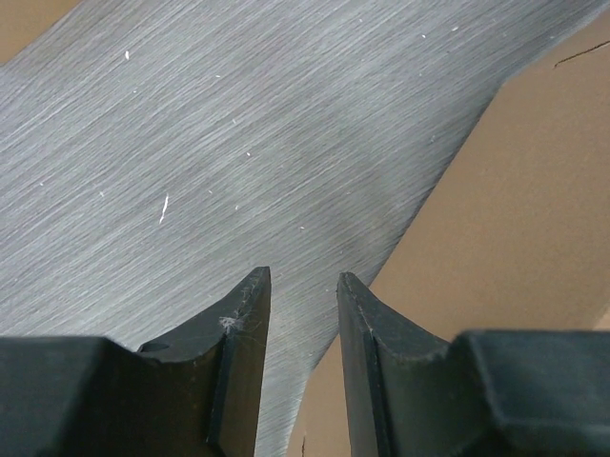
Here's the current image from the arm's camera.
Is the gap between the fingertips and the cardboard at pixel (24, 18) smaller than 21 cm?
nope
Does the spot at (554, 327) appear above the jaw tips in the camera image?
nope
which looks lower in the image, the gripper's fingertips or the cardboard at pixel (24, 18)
the gripper's fingertips
